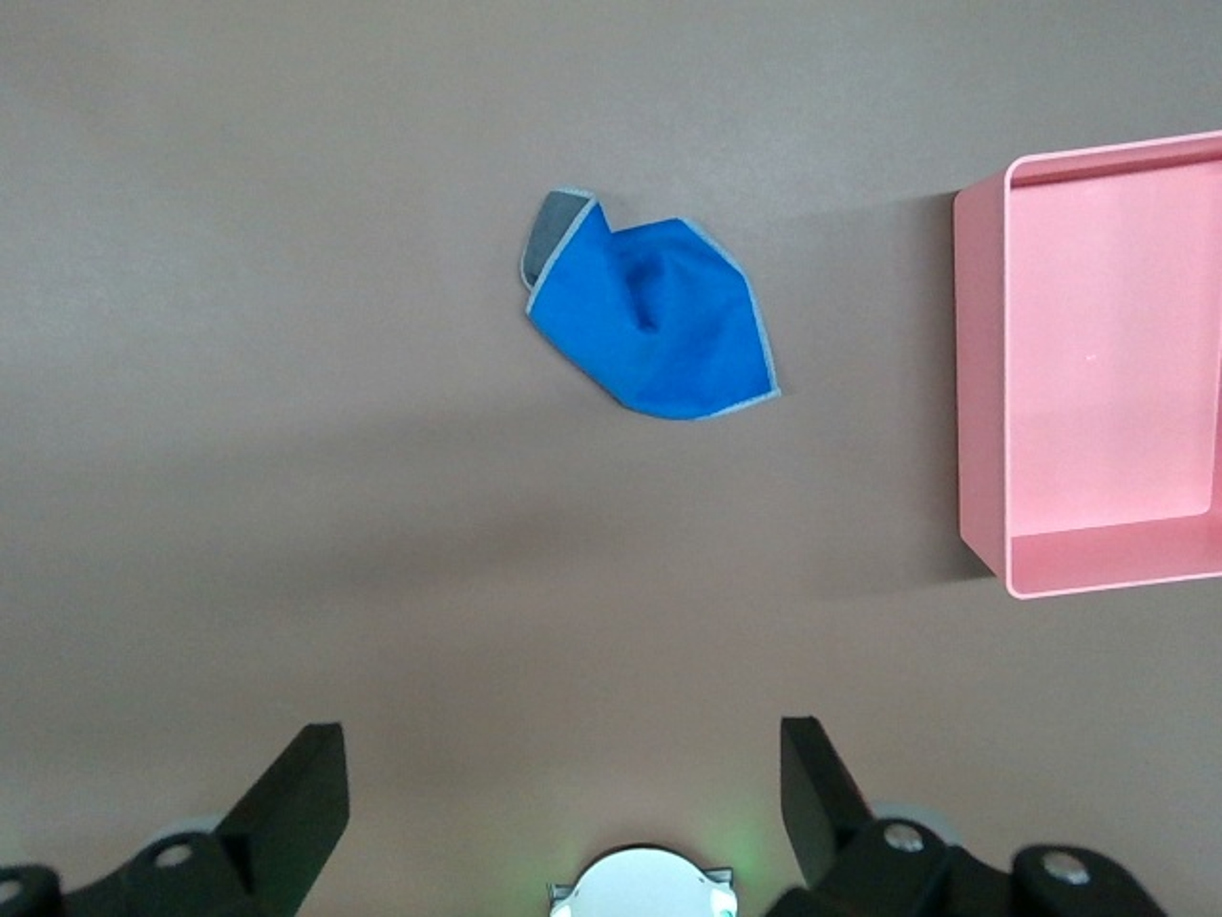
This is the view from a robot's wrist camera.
Input: How about the blue cloth at <646, 306>, does it exceed 9cm across? Write 1 for yes and 0 for no.
Output: 1
Input: Give an estimate of the overall length of the blue cloth at <646, 306>.
Output: 23.5cm.
Input: what is distance of the pink plastic bin at <1089, 249> to the camera
Output: 59.5cm.
